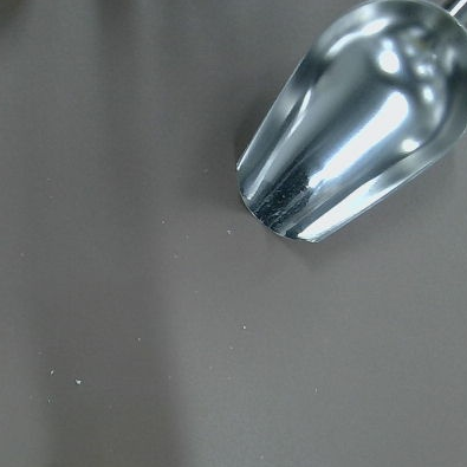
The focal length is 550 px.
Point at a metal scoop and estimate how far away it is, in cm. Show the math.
Location: (363, 122)
Edge pixels: (304, 57), (440, 157)
Size in the image = √((440 − 304)² + (157 − 57)²) = 169 px
Actual size ≈ 9.6 cm
Distance = focal length × actual size ÷ size in the image = 550 × 9.6 ÷ 169 = 31.2 cm
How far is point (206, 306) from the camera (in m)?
0.361
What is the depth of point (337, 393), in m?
0.354
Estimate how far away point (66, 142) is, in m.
0.366
